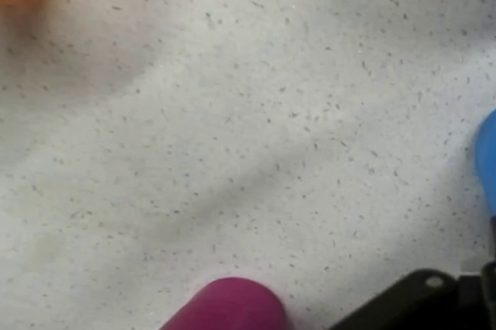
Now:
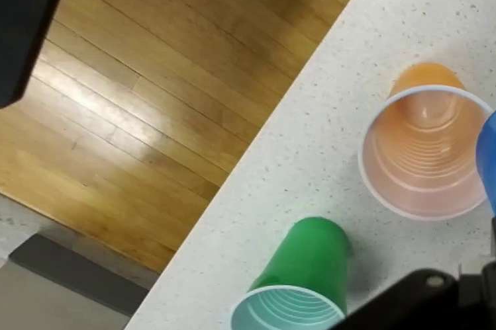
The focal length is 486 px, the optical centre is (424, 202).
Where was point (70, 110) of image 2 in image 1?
out of view
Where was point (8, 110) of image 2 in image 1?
out of view
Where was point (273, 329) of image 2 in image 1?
out of view
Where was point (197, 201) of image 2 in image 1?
out of view
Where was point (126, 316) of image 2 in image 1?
out of view
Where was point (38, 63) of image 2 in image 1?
out of view
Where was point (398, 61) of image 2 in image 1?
out of view
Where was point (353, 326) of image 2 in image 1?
on the gripper
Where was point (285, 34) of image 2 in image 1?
out of view
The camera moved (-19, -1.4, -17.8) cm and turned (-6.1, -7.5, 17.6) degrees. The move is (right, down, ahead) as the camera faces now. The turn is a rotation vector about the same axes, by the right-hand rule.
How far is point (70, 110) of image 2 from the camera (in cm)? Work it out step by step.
Match in image 1: out of view, so can't triangulate
Depth by eye: about 122.3 cm
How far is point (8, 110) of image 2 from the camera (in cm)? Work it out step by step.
Match in image 1: out of view, so can't triangulate
Depth by eye: about 121.6 cm
